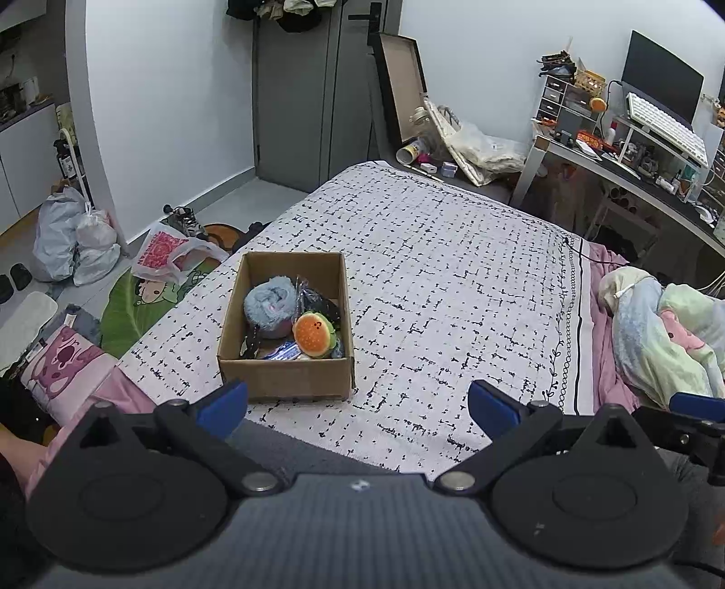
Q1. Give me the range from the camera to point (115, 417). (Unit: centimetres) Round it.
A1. I'd estimate 7 cm.

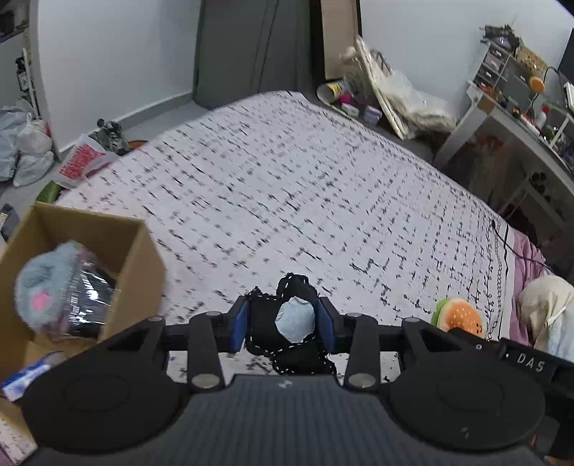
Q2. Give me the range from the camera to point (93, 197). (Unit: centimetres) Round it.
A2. I'd estimate 31 cm.

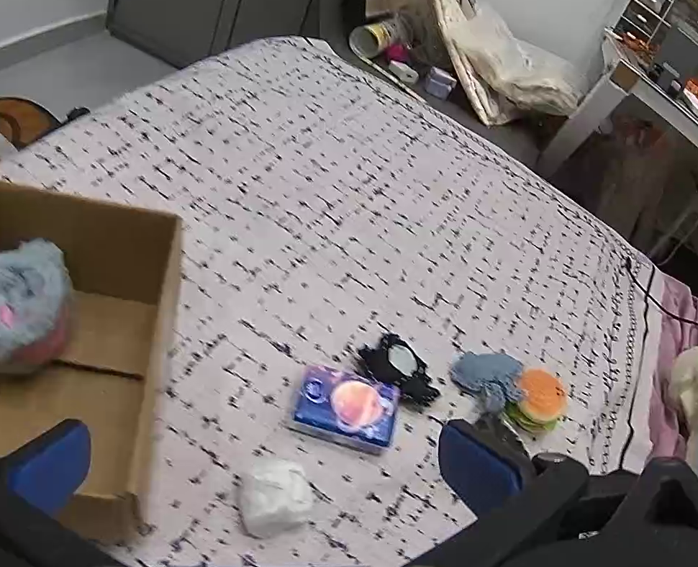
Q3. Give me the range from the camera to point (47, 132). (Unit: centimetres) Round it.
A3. I'd estimate 111 cm.

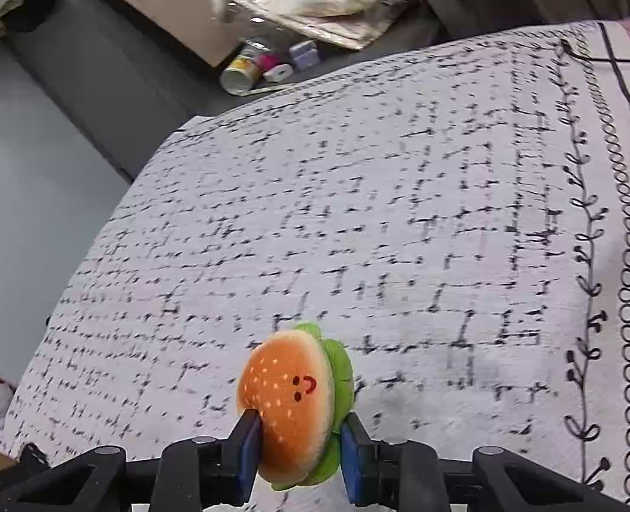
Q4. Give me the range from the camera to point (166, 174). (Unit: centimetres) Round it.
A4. I'd estimate 62 cm.

